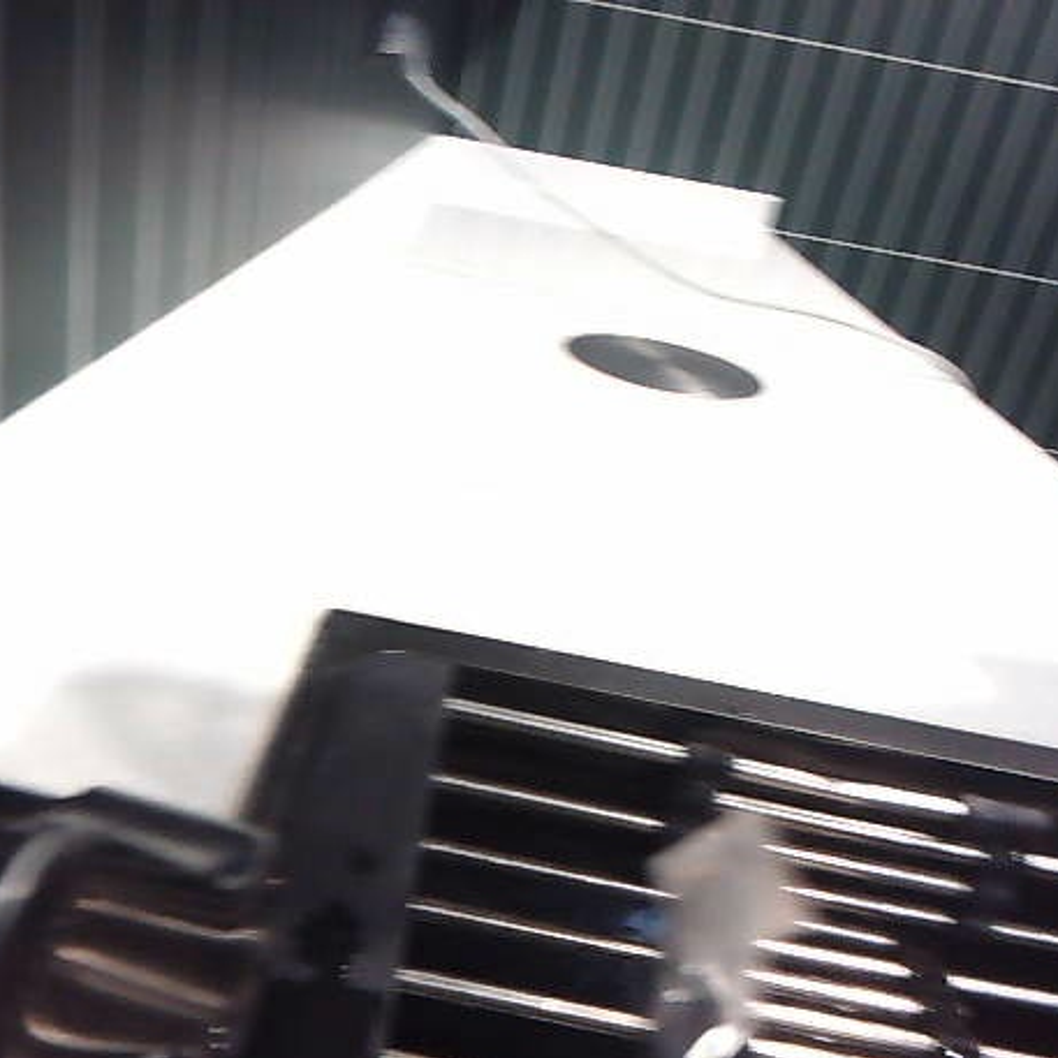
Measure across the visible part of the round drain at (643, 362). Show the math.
Physical span ≈ 15.7 cm
Edge pixels: (567, 347), (758, 385)
Span in pixels = √((758 − 567)² + (385 − 347)²) = 195 px
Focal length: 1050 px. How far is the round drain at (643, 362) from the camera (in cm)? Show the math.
Depth = focal length × physical span ÷ span in pixels = 1050 × 15.7 ÷ 195 = 84.5 cm
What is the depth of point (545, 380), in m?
0.768
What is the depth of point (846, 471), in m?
0.691
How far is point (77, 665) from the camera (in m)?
0.351
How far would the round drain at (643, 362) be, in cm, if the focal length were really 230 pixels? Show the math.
Depth = focal length × physical span ÷ span in pixels = 230 × 15.7 ÷ 195 = 18.5 cm
